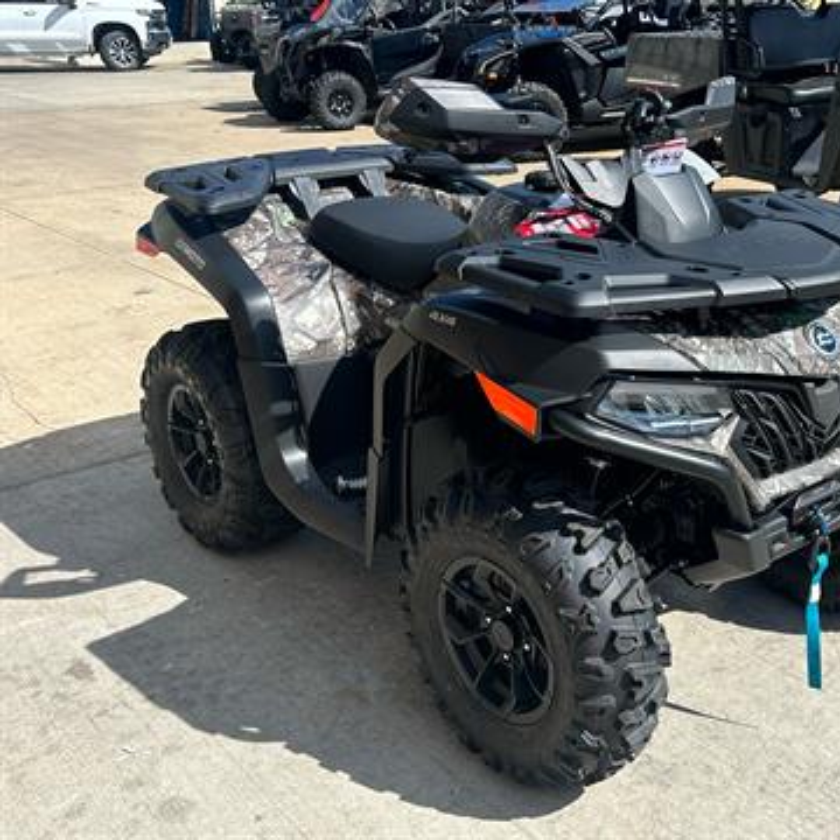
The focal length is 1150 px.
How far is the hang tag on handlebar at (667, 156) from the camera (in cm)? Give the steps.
Opposite edges: (643, 156), (684, 156)
Actual size ≈ 8.9 cm
Size in the image = 684 − 643 = 41 px
Distance from the camera = focal length × actual size / size in the image = 1150 × 8.9 / 41 = 249.6 cm
